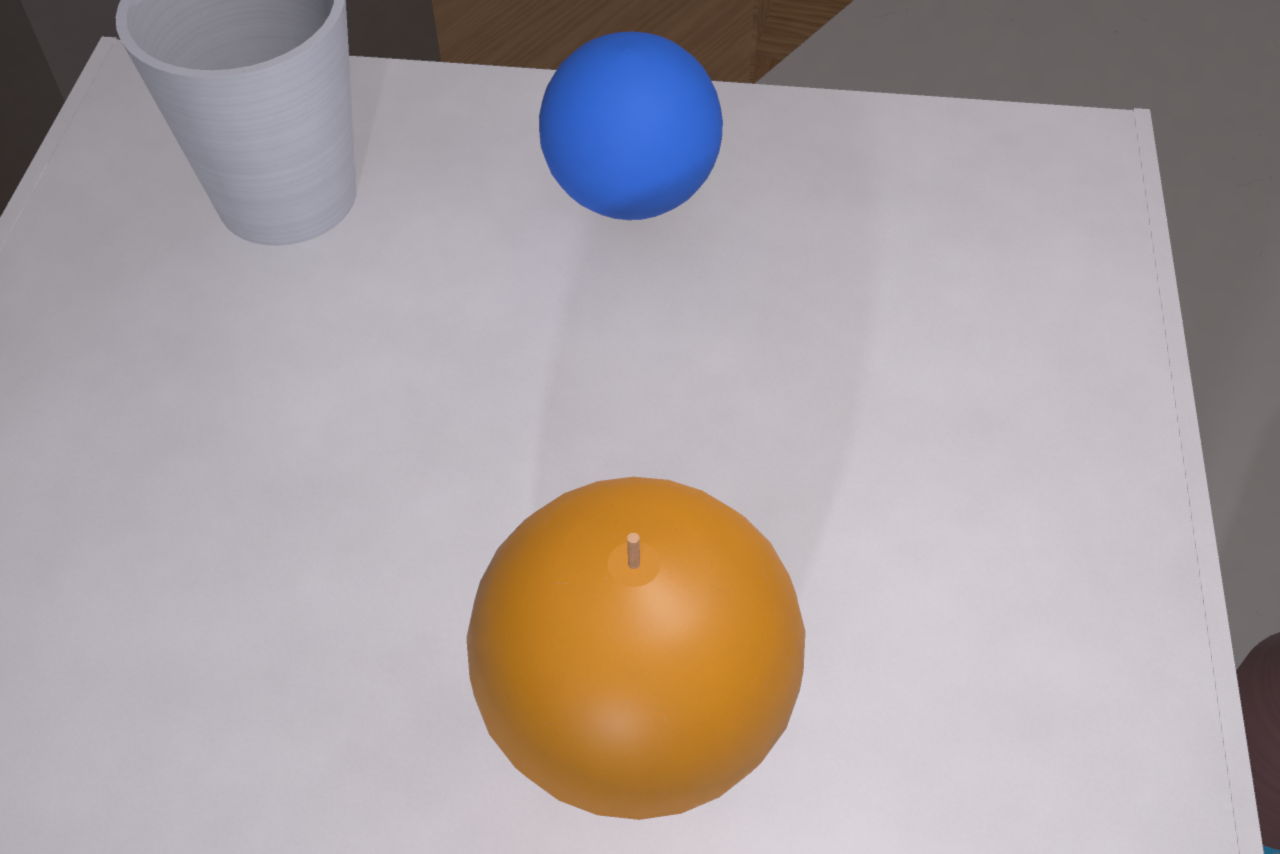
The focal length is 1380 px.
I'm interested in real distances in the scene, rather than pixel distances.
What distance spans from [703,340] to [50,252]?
213 millimetres

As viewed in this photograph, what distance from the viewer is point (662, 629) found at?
28.2 centimetres

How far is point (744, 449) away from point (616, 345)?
5.4 centimetres

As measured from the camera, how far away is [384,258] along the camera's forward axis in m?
0.440

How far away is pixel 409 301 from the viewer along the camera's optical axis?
0.429m

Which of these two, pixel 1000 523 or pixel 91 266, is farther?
pixel 91 266

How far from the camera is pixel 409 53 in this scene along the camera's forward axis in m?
1.938

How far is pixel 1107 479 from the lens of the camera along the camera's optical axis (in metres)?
0.386

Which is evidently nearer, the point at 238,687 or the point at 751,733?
the point at 751,733

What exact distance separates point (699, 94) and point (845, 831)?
217 mm

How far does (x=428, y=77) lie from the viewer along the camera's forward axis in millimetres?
494

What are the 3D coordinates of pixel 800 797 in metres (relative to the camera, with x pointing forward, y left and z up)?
(0.332, -0.039, -0.089)

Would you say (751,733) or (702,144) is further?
(702,144)

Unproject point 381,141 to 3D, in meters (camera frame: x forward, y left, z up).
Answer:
(0.474, 0.089, 0.098)

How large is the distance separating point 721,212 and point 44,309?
0.708ft

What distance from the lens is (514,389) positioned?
1.338 feet

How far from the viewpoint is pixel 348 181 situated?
44.3cm
